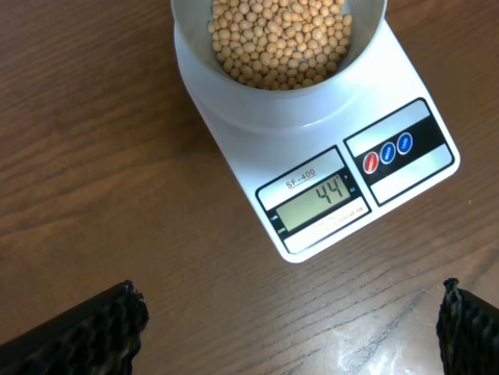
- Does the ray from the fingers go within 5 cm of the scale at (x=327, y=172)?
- Yes.
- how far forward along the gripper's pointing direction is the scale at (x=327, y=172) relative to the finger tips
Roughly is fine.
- 15 cm or so.
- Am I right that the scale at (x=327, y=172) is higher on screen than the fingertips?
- Yes.
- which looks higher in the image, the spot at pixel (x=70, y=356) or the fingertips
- The fingertips are higher in the image.
